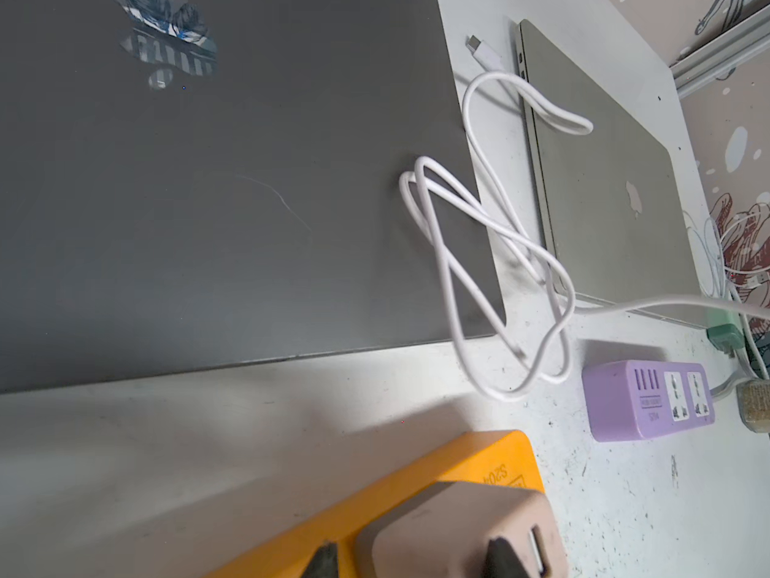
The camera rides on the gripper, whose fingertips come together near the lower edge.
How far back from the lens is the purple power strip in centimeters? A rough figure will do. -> Approx. 28 cm.
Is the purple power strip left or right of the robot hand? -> Right.
